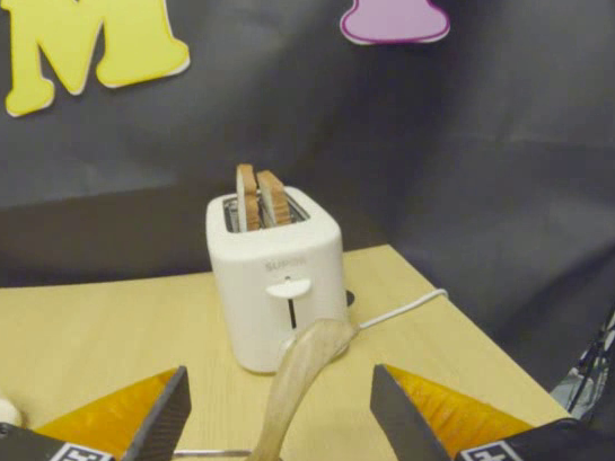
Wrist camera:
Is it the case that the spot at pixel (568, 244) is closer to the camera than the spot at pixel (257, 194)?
Nope.

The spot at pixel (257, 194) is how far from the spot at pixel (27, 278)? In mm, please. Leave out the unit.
533

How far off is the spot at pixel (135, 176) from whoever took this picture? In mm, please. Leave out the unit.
497

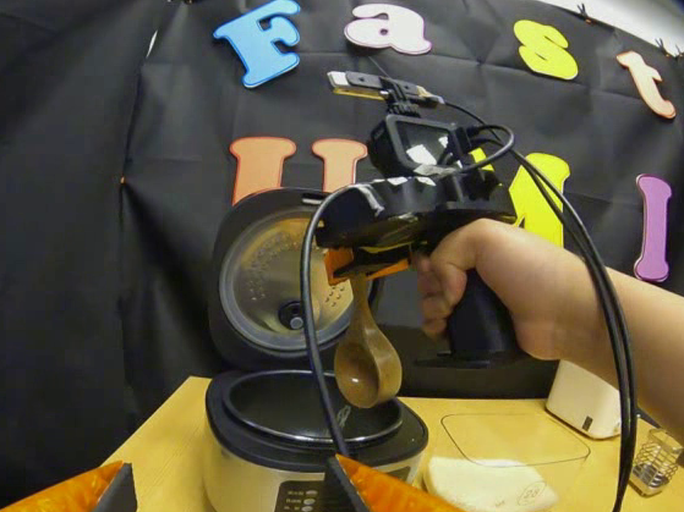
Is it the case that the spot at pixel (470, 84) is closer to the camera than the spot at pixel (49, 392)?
Nope.

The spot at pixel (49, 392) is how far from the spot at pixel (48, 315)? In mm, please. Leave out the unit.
206

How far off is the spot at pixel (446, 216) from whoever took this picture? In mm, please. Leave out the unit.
226

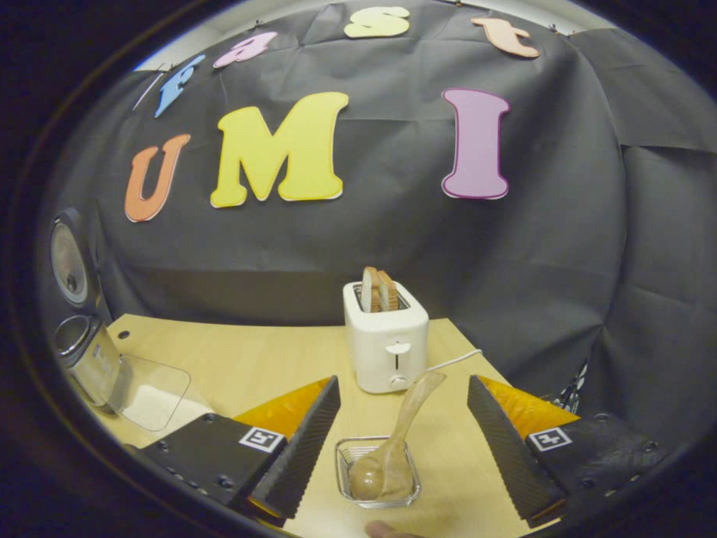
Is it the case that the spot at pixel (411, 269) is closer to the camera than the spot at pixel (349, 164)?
Nope.

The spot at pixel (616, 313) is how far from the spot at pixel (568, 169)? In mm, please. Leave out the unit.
447

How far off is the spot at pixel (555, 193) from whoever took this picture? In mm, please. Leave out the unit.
458

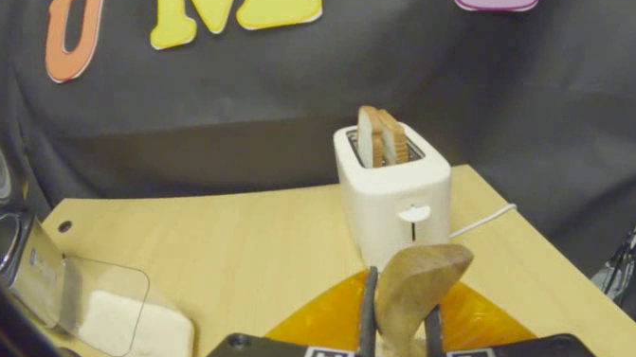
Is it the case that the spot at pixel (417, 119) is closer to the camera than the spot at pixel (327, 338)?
Nope.

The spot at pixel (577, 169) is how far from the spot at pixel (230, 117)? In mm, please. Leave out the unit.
695

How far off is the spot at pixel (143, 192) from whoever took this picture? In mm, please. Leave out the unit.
698

